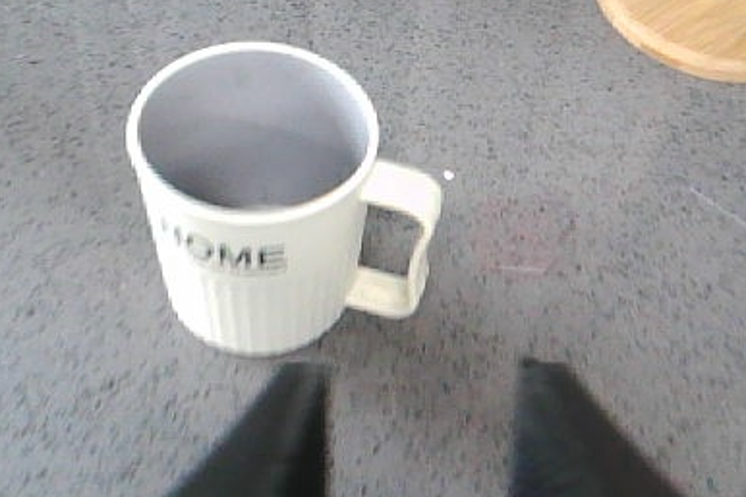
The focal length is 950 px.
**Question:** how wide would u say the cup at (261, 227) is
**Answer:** 8.3cm

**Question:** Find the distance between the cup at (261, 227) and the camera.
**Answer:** 29.9cm

